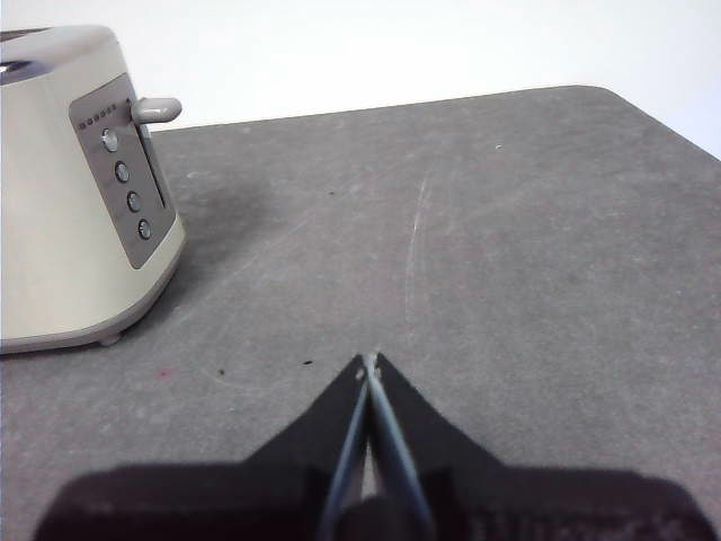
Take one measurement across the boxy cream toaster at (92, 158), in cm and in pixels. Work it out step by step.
Real size ≈ 19.6 cm
Edge pixels: (92, 26), (92, 340)
Apparent size = 340 - 26 = 314 px
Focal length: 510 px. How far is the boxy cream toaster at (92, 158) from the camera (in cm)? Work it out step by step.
Distance = focal length · real size / apparent size = 510 · 19.6 / 314 = 31.8 cm
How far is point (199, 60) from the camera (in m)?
0.69
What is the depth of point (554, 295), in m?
0.34
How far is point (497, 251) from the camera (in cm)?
38.8
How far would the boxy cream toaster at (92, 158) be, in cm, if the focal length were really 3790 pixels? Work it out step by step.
Distance = focal length · real size / apparent size = 3790 · 19.6 / 314 = 236.6 cm
